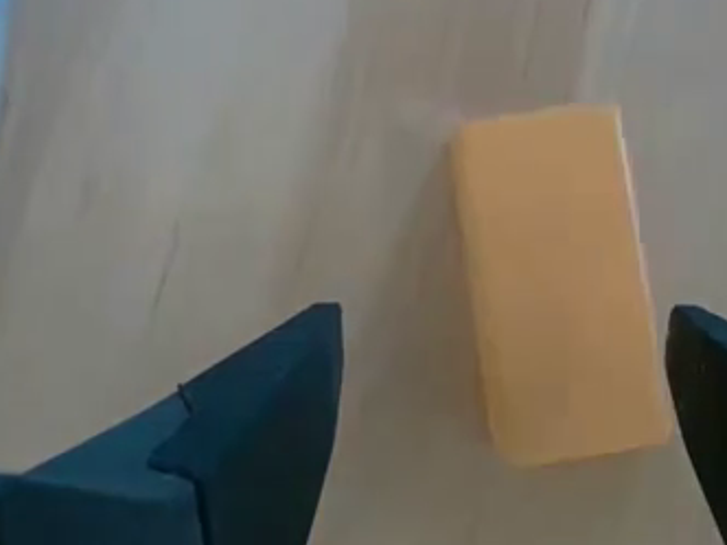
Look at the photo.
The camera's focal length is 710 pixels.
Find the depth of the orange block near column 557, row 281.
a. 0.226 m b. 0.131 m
b
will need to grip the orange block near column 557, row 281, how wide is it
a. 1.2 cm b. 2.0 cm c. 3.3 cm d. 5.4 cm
c
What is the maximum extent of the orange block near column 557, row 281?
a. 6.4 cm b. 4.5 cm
a
